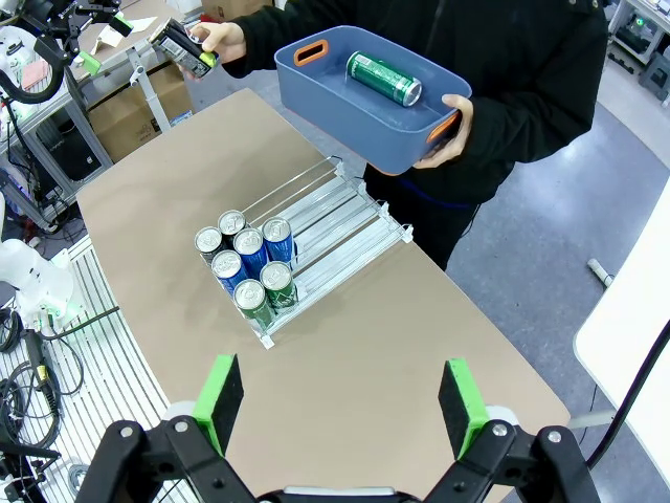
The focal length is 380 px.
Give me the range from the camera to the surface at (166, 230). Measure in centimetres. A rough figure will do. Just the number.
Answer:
81
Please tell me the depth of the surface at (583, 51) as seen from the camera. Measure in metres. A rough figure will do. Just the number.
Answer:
0.45
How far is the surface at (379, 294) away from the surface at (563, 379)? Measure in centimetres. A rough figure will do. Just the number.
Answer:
136
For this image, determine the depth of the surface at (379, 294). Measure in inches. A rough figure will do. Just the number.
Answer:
29
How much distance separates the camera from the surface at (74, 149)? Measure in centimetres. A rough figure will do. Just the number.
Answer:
177
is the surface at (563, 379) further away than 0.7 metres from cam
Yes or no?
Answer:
yes
